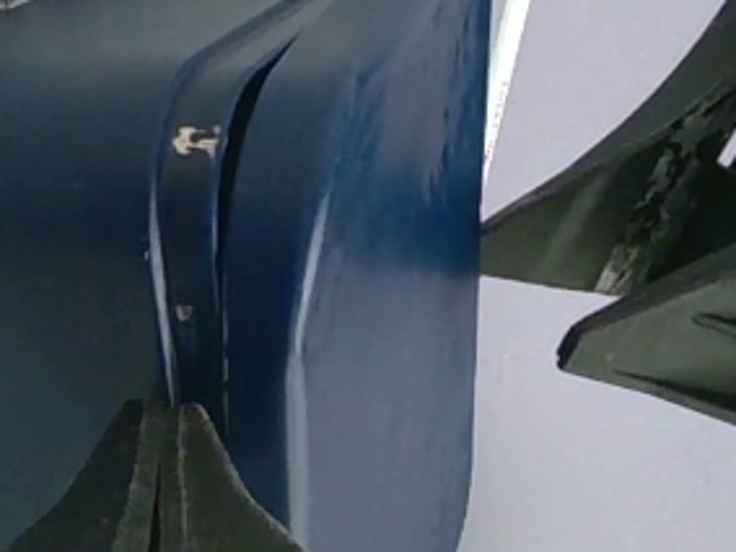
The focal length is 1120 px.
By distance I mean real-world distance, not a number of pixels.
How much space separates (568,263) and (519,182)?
332 millimetres

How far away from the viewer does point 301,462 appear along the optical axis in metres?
0.152

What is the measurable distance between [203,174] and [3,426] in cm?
5.1

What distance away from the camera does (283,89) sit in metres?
0.153

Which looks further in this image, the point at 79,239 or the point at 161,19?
the point at 161,19

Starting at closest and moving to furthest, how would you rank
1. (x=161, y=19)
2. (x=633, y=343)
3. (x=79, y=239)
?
(x=79, y=239) → (x=161, y=19) → (x=633, y=343)

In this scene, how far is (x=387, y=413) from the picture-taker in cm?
20.8

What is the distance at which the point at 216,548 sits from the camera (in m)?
0.093

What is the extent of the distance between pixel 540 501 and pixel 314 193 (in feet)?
1.975

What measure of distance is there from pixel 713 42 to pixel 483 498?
0.424 m

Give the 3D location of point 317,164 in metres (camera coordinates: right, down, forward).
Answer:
(-0.007, -0.014, 0.145)

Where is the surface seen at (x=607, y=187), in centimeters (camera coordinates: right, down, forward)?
(6.9, -2.6, 34.8)

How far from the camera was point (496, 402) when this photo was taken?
705 mm

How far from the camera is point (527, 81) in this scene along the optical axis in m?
0.669

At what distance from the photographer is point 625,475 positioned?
0.700 metres

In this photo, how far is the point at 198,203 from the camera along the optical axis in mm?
138

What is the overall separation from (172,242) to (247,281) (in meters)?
0.011

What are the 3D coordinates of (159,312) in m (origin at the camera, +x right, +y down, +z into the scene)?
(-0.027, 0.005, 0.139)

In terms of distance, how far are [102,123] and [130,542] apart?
0.065 metres

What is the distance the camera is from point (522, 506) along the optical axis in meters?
0.719

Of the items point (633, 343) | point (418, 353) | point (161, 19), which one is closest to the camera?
point (161, 19)

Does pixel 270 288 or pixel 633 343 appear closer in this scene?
pixel 270 288

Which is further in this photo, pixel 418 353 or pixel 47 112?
pixel 418 353
